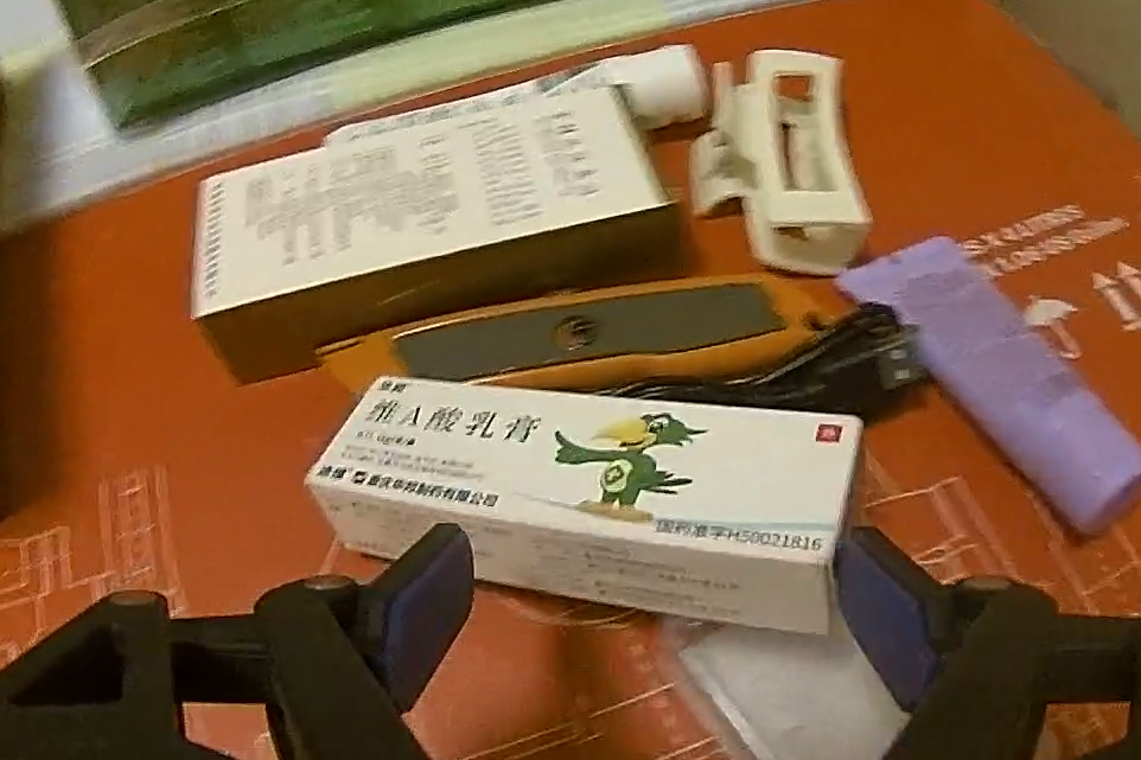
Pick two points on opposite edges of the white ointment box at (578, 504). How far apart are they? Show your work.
Real span: about 4.6 cm
Endpoints: (568, 597), (591, 394)
Span in pixels = sqrt((591 - 568)^2 + (597 - 394)^2) = 204 px
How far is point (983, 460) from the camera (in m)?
0.24
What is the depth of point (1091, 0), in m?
0.84
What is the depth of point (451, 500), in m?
0.19
